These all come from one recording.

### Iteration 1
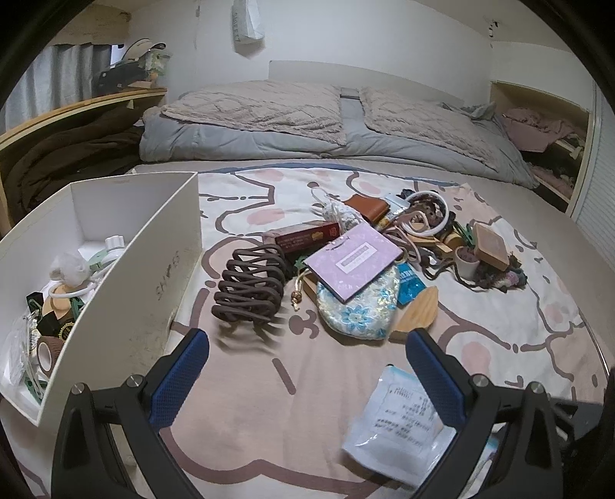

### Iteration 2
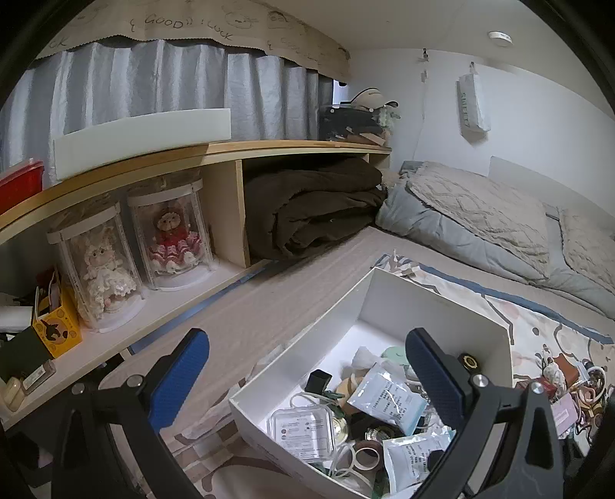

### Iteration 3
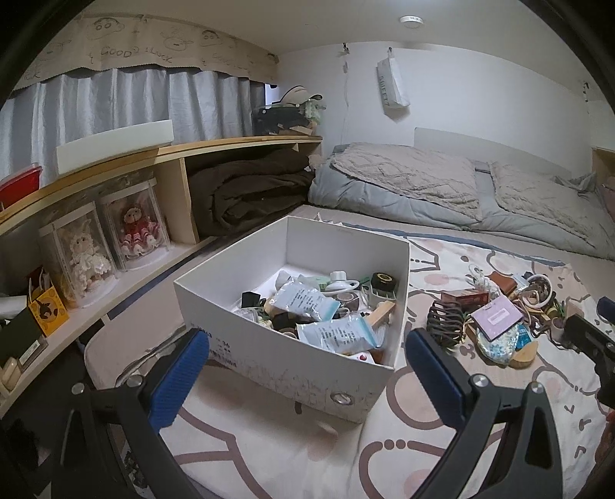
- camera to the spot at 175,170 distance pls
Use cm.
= 51.8
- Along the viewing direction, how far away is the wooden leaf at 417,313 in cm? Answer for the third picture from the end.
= 21.9
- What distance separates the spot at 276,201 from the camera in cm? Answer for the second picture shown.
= 46.6
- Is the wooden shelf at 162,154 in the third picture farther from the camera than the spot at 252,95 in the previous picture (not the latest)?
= nope
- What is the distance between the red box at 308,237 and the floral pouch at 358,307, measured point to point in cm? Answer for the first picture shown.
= 10.7
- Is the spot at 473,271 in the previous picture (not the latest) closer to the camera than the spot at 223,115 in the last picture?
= yep
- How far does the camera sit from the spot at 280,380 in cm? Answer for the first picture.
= 17.6
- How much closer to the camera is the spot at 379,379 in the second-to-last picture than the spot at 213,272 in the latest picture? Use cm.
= 6.3
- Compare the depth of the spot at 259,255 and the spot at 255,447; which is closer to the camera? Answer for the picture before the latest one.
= spot at 255,447
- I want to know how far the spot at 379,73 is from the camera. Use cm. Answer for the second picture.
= 95.1
